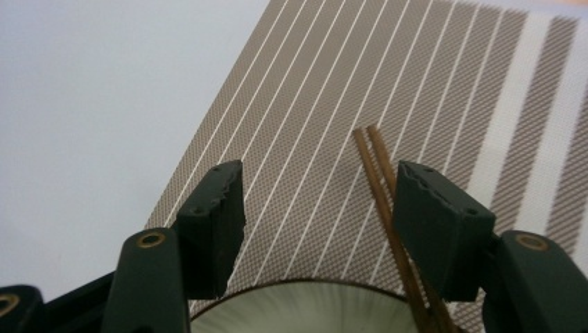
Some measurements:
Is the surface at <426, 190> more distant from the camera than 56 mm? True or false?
true
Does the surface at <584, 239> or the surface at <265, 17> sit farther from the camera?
the surface at <265, 17>
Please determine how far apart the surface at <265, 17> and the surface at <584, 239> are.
209 mm
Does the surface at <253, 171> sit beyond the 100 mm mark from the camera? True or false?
true
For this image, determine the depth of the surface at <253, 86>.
189 mm
